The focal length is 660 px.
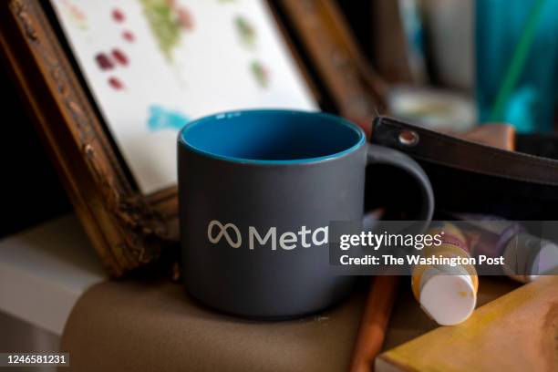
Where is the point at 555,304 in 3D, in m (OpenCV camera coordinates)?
(0.15, 0.07, 0.37)

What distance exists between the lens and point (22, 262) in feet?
1.48

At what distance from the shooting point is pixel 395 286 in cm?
41

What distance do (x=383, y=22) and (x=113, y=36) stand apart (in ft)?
1.29

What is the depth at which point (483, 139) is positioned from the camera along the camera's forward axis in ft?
1.53

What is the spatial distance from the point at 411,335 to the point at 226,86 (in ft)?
0.91

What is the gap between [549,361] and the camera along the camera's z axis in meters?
0.32

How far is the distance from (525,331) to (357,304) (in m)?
0.10

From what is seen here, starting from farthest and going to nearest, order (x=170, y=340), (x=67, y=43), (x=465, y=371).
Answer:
(x=67, y=43) → (x=170, y=340) → (x=465, y=371)

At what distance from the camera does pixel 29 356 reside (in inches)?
16.9

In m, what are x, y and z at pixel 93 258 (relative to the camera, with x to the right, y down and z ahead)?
(-0.13, 0.05, 0.46)

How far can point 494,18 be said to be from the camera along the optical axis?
0.69 metres

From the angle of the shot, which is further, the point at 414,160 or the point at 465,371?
the point at 414,160

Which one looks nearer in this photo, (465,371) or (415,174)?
(465,371)

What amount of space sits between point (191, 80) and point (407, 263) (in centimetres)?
23

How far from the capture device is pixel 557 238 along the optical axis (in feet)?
1.33

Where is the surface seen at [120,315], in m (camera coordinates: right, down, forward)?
(-0.10, 0.08, 0.40)

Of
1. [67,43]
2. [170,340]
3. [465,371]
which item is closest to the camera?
[465,371]

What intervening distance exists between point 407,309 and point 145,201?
0.19 metres

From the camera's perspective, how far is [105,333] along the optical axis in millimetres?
399

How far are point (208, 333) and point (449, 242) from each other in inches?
5.9

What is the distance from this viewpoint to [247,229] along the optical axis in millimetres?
357
